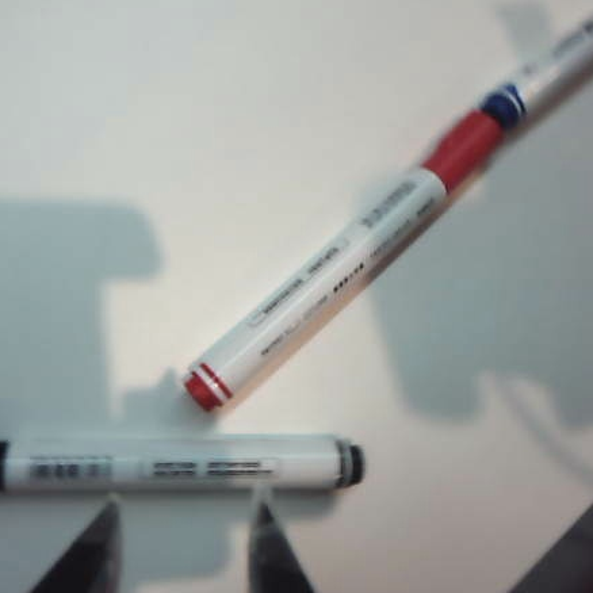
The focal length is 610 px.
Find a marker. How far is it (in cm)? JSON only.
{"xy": [414, 198], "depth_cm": 21.5}
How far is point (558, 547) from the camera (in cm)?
23.2
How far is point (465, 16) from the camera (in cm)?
23.9
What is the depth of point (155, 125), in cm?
21.3
